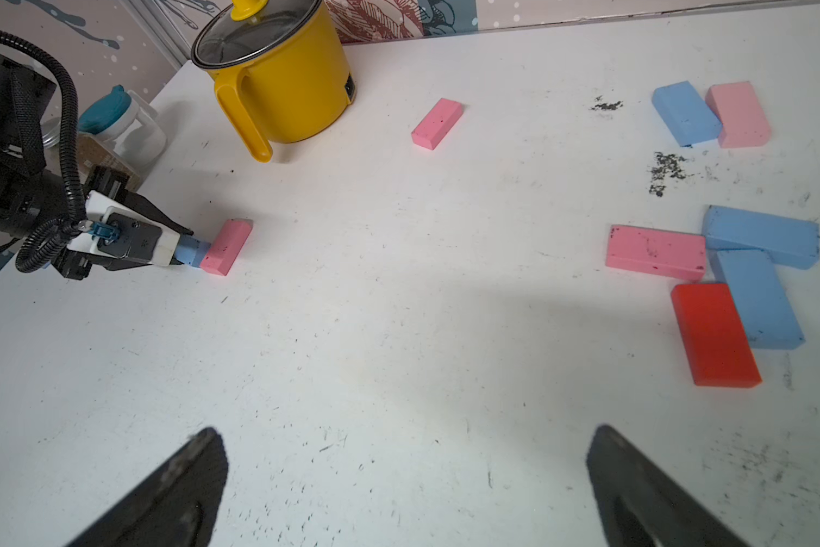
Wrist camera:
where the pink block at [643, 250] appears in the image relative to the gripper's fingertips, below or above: Above.
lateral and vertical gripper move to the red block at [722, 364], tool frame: Right 19 centimeters, down 8 centimeters.
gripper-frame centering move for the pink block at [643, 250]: Right 17 centimeters, down 4 centimeters.
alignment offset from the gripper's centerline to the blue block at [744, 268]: Right 23 centimeters, down 4 centimeters.
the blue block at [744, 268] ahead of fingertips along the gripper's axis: 15 centimeters.
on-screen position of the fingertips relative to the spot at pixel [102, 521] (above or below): Above.
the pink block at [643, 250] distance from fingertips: 25 centimeters.
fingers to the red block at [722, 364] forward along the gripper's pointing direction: 11 centimeters.
